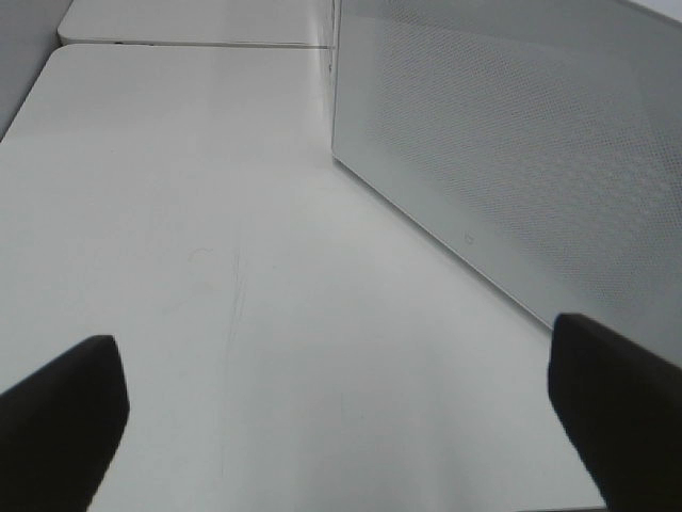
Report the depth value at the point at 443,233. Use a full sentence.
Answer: The point at 443,233 appears at a camera distance of 469 millimetres.
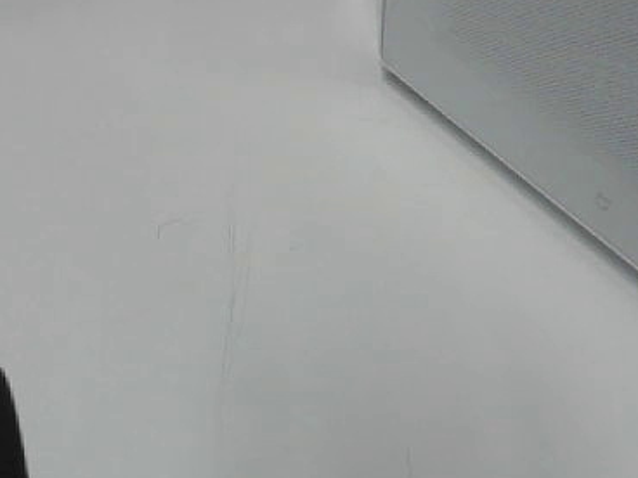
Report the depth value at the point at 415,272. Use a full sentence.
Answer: The point at 415,272 appears at a camera distance of 448 millimetres.
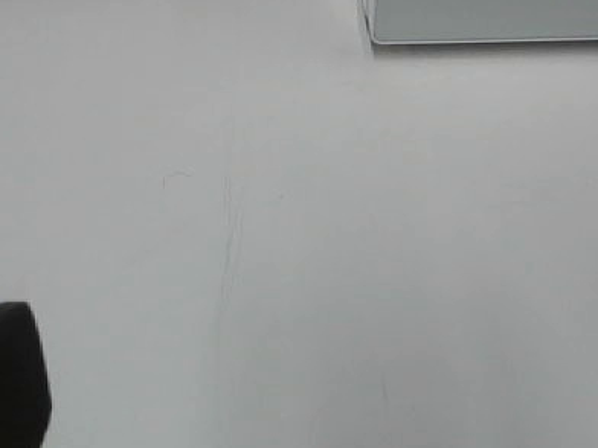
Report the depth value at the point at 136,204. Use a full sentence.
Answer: The point at 136,204 appears at a camera distance of 460 millimetres.
